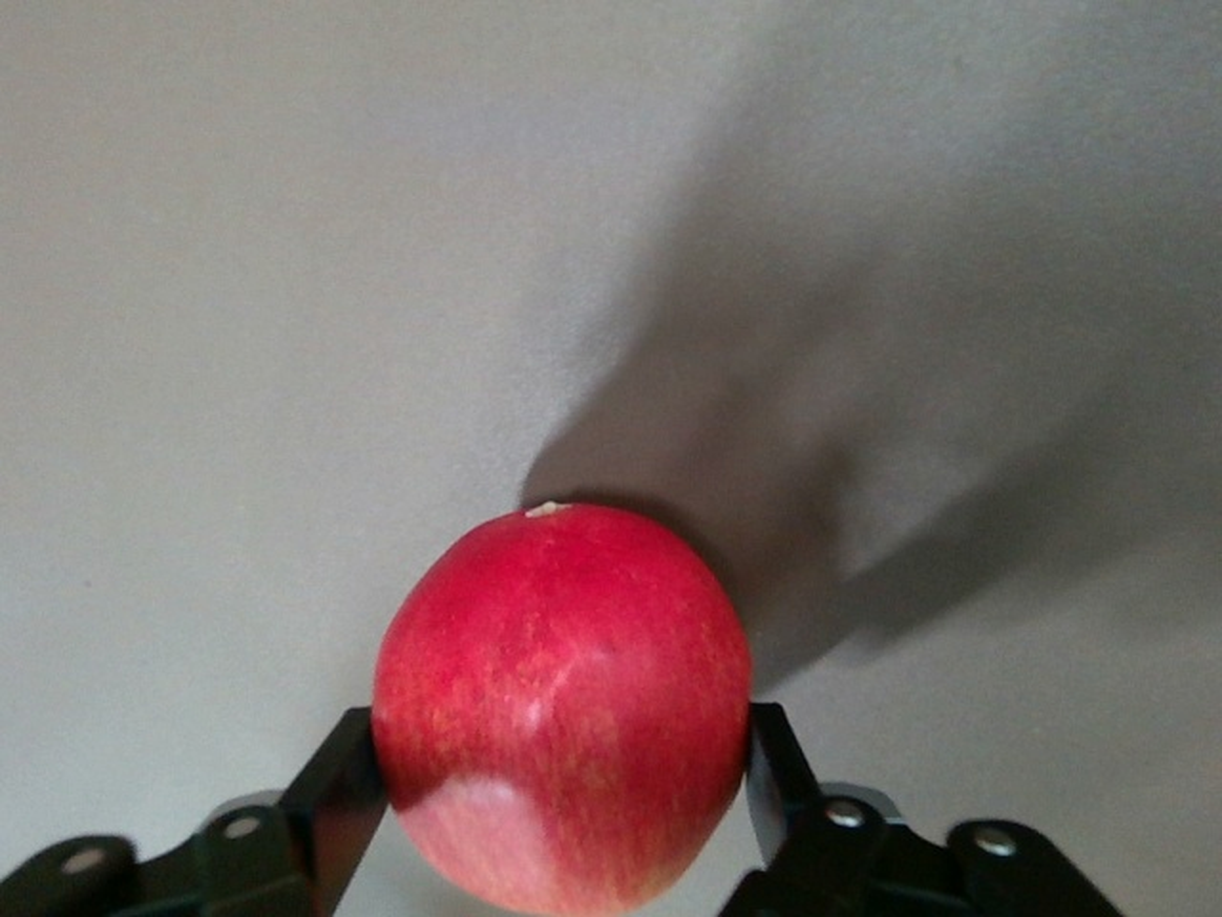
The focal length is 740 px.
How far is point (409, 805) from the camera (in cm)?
13.2
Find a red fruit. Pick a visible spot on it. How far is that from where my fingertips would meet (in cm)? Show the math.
Where the fingertips would meet: at (567, 730), depth ≈ 16.4 cm
Red fruit: at (562, 682), depth ≈ 12.1 cm
Forward = object depth - fingertip depth = 12.1 - 16.4 = -4.3 cm
Right of the fingertips ≈ 0.2 cm
Down from the fingertips ≈ -2.4 cm
Straight-line distance = sqrt(forward^2 + right^2 + down^2) = sqrt((-4.3)^2 + 0.2^2 + (-2.4)^2) = 4.9 cm
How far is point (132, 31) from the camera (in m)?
0.152
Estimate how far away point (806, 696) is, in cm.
16.1
